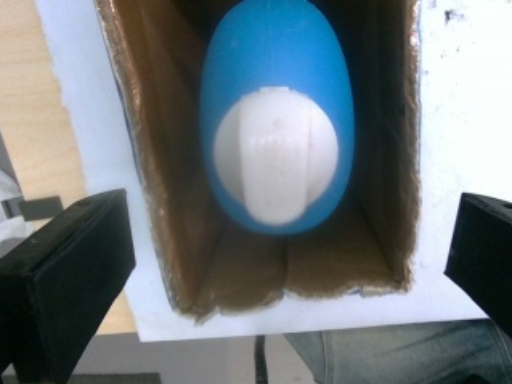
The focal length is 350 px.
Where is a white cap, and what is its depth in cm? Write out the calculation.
Location: (275, 150)
Endpoints: (232, 108), (319, 195)
Apparent span = √((319 − 232)² + (195 − 108)²) = 123 px
True span ≈ 3.2 cm
Distance = focal length × true span / apparent span = 350 × 3.2 / 123 = 9.1 cm
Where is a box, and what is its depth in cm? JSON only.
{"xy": [233, 269], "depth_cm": 16.9}
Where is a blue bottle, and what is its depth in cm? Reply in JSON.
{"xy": [276, 114], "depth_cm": 8.5}
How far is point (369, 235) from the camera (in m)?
0.163
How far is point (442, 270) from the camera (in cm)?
30.4
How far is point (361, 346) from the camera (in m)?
0.467
